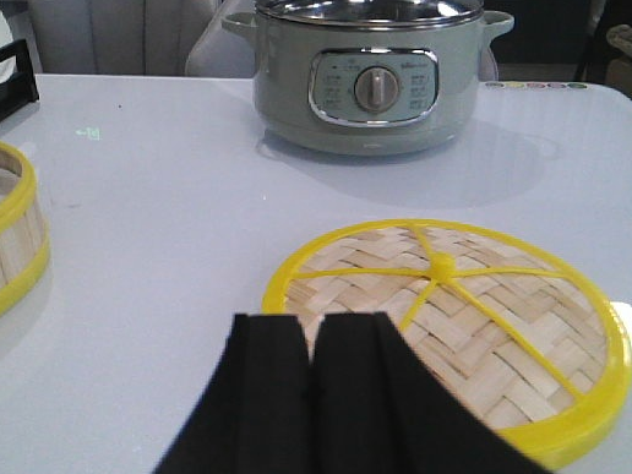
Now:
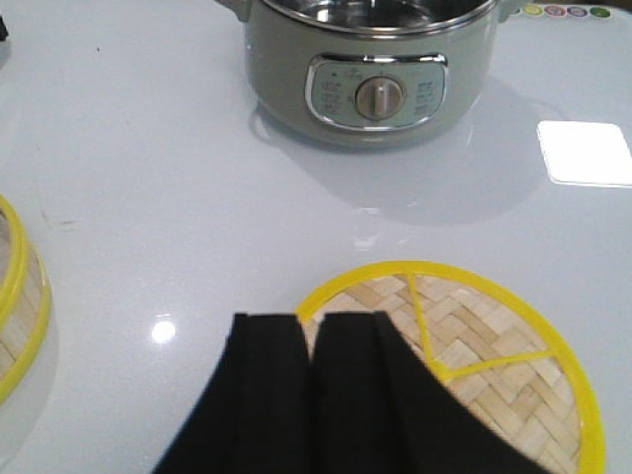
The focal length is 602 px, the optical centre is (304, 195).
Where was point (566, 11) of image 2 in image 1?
[546, 85]
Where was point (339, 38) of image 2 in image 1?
[339, 32]
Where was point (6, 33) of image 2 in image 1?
[37, 97]
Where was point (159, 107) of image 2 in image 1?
[172, 139]
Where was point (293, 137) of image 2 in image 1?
[297, 156]
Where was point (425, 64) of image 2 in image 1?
[417, 56]
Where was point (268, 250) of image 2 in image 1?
[272, 224]
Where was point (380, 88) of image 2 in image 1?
[377, 78]
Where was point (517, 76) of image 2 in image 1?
[507, 121]
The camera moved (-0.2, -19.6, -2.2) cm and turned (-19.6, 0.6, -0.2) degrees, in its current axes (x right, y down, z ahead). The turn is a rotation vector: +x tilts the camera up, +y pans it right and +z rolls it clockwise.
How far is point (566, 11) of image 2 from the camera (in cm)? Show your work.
In image 1: (546, 85)
Lens distortion: small
Corrected for the turn = (546, 85) rotated by (19.6, -0.6, 0.2) degrees = (571, -150)
Disparity in y = -150 - 11 = -161 px
Pixels from centre = -150 - 195 = -345 px
Depth = (focal length * move down - pixels from centre * move ahead) / disparity = (602 * (-19.6) - (-345) * (-2.2)) / (-161) = (-11799.2 - 759) / (-161) = -12558.2 / (-161) = 78.0 cm
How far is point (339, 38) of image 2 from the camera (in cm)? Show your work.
In image 1: (339, 32)
Lens distortion: small
Corrected for the turn = (339, 32) rotated by (19.6, -0.6, 0.2) degrees = (339, -222)
Disparity in y = -222 - 38 = -260 px
Pixels from centre = -222 - 195 = -417 px
Depth = (focal length * move down - pixels from centre * move ahead) / disparity = (602 * (-19.6) - (-417) * (-2.2)) / (-260) = (-11799.2 - 917.4) / (-260) = -12716.6 / (-260) = 48.9 cm
